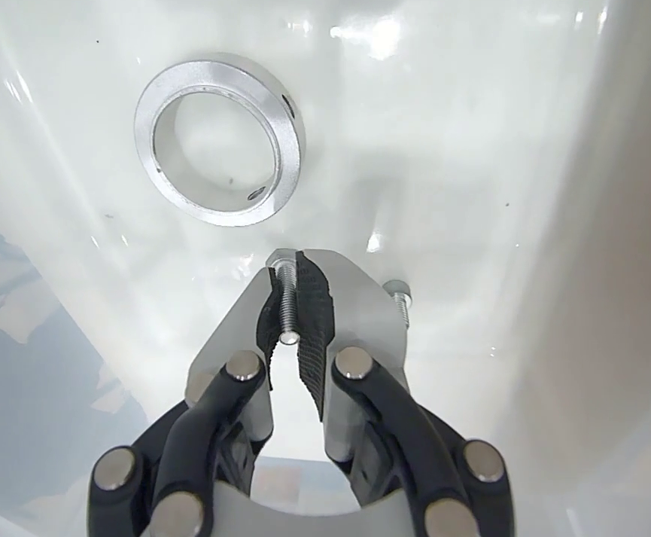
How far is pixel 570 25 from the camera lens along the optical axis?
0.09 m

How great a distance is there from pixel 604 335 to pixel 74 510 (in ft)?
0.63

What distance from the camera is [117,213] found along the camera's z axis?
13.9 centimetres

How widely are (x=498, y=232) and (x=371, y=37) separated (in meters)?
0.07

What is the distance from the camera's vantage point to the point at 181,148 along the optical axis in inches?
4.74

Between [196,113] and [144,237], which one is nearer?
[196,113]

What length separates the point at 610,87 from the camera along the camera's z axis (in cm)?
9.4

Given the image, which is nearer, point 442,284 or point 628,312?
point 628,312

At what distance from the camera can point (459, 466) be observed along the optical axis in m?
0.07

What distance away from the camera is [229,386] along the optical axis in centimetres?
8.1

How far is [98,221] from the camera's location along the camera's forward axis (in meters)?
0.14

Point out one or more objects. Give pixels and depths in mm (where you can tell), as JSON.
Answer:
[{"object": "small threaded bolt", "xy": [285, 309], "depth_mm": 121}, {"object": "silver ring", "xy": [220, 140]}, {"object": "tray", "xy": [494, 118], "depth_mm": 105}]

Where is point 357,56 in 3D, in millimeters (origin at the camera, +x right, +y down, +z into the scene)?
(8, -58, 99)

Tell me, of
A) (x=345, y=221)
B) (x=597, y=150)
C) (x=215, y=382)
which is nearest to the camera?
(x=215, y=382)

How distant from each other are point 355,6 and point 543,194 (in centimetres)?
8.0

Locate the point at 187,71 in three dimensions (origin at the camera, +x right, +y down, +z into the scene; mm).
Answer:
(-38, -53, 96)

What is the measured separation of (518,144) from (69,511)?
7.81 inches

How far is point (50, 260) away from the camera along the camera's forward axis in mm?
157
